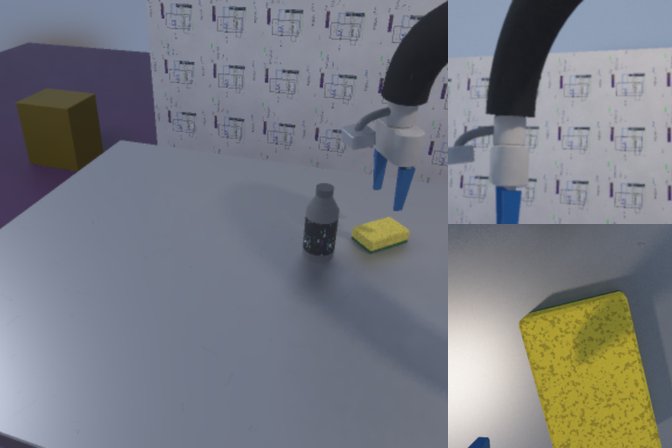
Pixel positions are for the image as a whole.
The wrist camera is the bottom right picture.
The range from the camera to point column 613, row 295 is 17.9 cm.
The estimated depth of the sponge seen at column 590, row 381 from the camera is 18.2 cm.
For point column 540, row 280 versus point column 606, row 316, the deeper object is point column 540, row 280.
